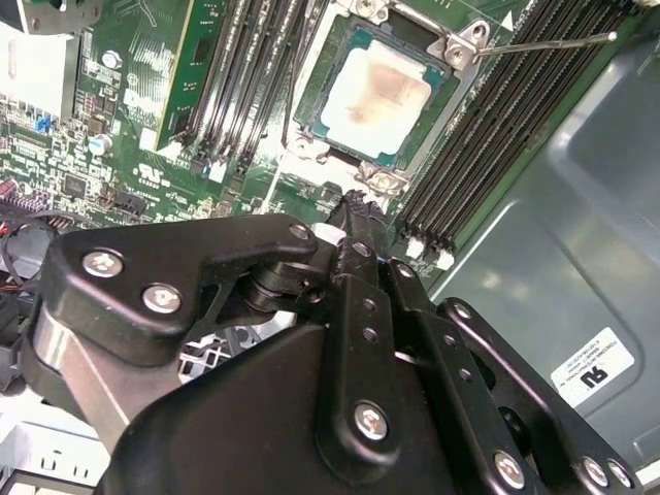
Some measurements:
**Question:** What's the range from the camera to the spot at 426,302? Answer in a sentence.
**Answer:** In camera coordinates, the spot at 426,302 has a depth of 11.7 cm.

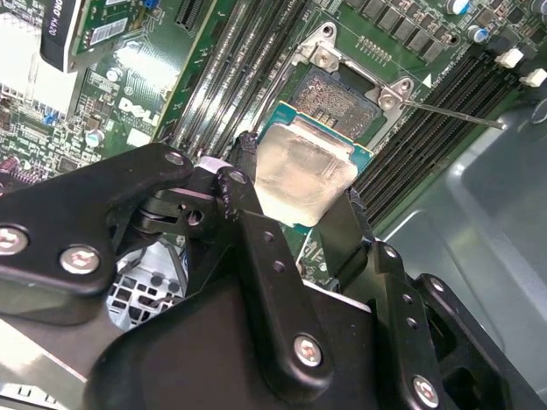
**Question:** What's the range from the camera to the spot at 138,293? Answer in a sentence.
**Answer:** In camera coordinates, the spot at 138,293 has a depth of 30.2 cm.

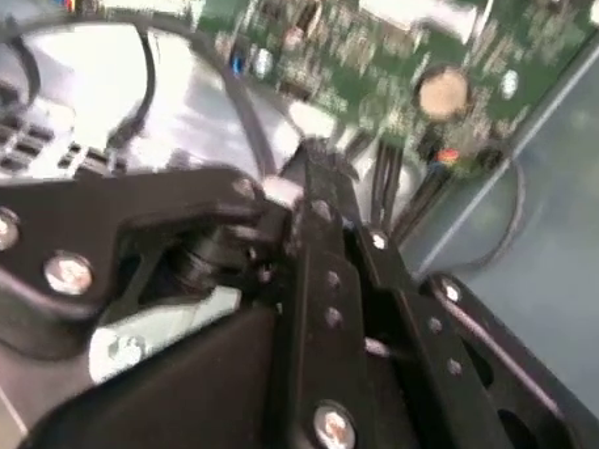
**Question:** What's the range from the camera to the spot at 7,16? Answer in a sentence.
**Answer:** In camera coordinates, the spot at 7,16 has a depth of 20.4 cm.

